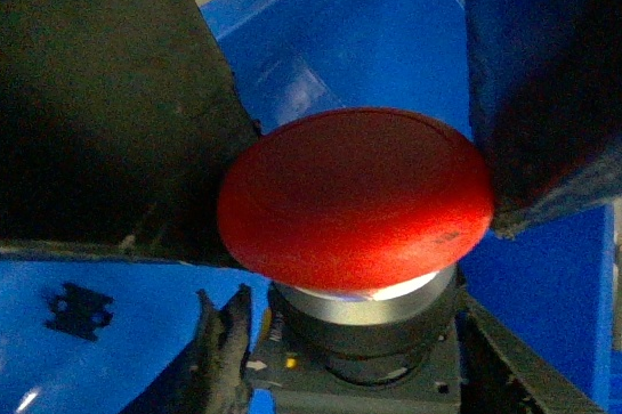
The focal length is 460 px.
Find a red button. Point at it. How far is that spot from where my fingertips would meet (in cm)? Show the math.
Where the fingertips would meet: pixel (347, 299), depth: about 10.0 cm
Red button: pixel (358, 200), depth: about 6.3 cm
Forward = object depth - fingertip depth = 6.3 - 10.0 = -3.7 cm
Right of the fingertips: about -0.1 cm
Down from the fingertips: about -2.2 cm
Straight-line distance = sqrt(forward^2 + right^2 + down^2) = sqrt((-3.7)^2 + (-0.1)^2 + (-2.2)^2) = 4.3 cm
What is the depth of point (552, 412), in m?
0.064
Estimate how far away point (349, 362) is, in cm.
7.5
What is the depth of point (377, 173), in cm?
6.6
